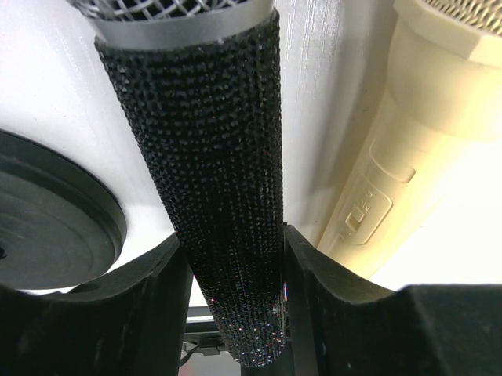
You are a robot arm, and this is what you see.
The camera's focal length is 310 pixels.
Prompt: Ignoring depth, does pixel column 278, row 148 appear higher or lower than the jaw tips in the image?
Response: Higher.

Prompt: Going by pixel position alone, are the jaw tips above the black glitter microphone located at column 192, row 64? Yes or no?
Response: No.

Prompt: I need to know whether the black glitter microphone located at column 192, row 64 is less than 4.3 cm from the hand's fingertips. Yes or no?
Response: No.

